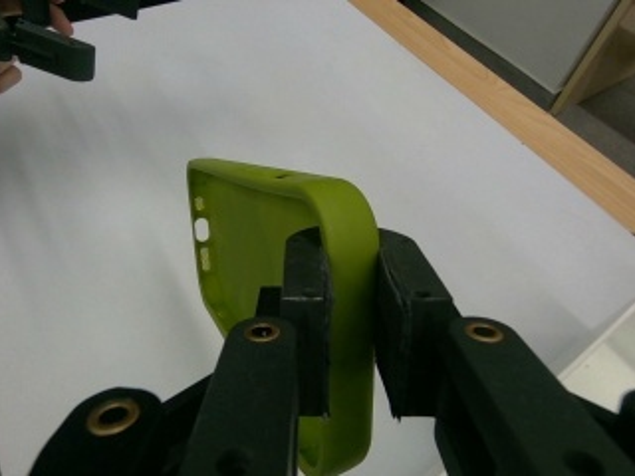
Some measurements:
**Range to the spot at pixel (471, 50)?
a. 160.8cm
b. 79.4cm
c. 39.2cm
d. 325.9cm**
a.

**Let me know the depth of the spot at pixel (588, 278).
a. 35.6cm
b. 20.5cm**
a.

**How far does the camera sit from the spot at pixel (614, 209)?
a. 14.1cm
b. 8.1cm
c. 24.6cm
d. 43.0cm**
d.

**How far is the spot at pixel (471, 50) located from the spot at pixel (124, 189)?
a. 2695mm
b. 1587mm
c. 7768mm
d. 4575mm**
b.

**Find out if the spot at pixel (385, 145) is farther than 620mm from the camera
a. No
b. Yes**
a.

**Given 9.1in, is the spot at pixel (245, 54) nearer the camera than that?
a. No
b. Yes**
a.

